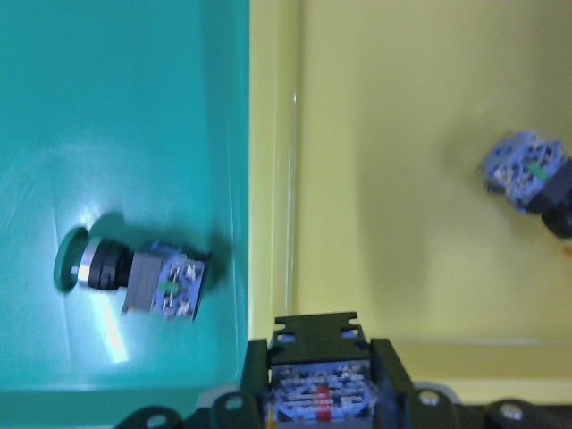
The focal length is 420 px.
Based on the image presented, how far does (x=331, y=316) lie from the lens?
0.165 m

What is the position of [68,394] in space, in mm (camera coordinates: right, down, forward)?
(-139, 114, 262)

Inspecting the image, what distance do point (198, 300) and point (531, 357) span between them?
204 mm

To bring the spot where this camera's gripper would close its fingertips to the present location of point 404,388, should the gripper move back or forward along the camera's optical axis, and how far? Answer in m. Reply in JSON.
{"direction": "back", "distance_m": 0.041}

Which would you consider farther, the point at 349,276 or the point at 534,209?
the point at 349,276

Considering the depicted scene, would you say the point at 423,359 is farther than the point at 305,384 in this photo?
Yes

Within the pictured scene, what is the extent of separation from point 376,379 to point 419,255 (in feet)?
0.420

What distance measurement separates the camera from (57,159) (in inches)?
9.44

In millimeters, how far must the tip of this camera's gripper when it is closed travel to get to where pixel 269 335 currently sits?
75

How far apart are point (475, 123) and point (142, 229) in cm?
20.5

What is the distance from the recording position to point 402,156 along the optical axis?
0.242 meters

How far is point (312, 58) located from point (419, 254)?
13.1 centimetres

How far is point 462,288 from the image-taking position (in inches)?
10.12

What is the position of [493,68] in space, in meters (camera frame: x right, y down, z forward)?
(0.116, -0.083, 0.234)

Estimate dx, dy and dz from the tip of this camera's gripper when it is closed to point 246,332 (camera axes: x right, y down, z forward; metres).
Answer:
(-0.038, 0.015, 0.097)

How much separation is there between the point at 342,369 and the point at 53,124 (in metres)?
0.208

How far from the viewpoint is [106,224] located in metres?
0.247

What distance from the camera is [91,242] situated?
22.5cm

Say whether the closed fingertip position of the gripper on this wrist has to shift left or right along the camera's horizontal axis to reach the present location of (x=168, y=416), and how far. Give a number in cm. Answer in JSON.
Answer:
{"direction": "left", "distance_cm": 4.2}

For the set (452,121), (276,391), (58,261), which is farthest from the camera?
(452,121)

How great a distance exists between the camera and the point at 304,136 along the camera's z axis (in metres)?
0.239

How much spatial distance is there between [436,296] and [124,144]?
0.682 ft

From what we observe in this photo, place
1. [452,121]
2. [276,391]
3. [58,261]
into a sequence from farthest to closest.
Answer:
[452,121] > [58,261] > [276,391]

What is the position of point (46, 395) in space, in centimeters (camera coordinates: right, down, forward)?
(-15.2, 11.4, 26.1)

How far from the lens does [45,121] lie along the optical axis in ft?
0.774

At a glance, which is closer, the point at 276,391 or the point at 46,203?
the point at 276,391

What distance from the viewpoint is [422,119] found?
23.9 cm
